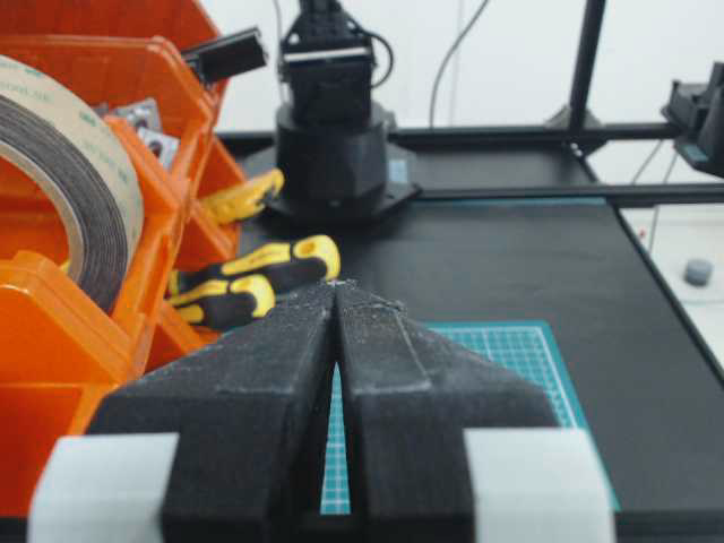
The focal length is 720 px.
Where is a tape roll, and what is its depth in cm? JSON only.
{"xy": [53, 136], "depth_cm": 22.0}
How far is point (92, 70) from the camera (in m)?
0.36
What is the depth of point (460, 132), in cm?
88.6
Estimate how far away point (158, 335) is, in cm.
33.2
